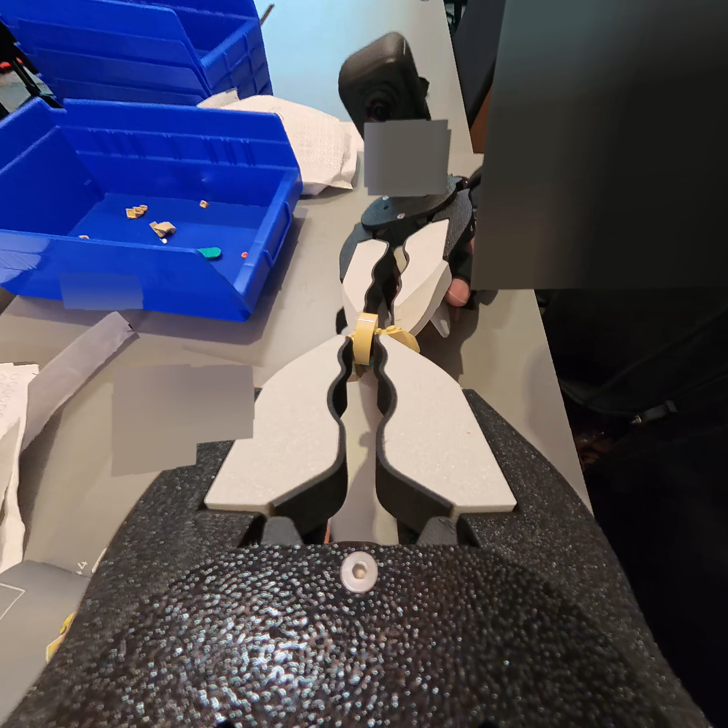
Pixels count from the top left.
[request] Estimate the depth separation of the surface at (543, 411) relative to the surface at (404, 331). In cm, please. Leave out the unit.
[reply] 11.5
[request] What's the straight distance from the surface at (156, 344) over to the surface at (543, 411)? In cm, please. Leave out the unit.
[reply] 37.2
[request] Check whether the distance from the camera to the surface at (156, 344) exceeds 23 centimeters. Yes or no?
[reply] yes
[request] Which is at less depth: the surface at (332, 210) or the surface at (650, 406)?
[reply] surface at (650, 406)
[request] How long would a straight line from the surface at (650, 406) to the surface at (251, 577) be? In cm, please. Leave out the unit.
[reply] 28.7
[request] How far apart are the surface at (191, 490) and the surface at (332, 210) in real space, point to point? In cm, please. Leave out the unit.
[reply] 41.1
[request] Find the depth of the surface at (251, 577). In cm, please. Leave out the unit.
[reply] 4.8
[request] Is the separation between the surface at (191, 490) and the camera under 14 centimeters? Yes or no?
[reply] yes
